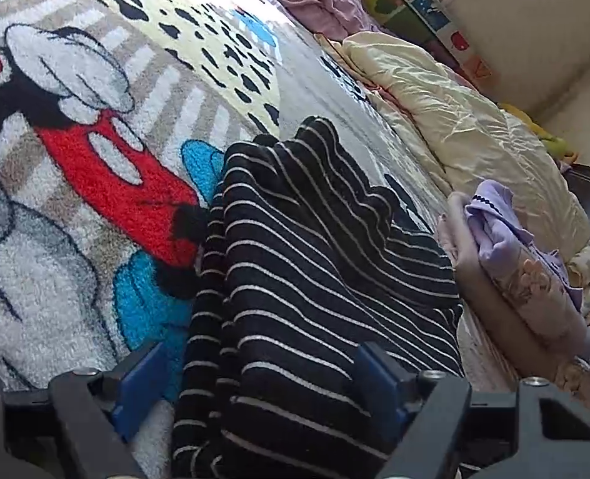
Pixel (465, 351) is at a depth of 42.0 centimeters.
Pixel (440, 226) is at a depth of 66.8 centimeters.
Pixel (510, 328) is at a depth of 53.4 centimeters.
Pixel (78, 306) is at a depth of 13.5 centimeters.
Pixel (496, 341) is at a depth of 54.3 centimeters.
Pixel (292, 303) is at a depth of 15.7 centimeters.
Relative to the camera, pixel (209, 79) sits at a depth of 34.8 centimeters.
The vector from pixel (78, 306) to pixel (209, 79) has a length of 25.9 centimeters.
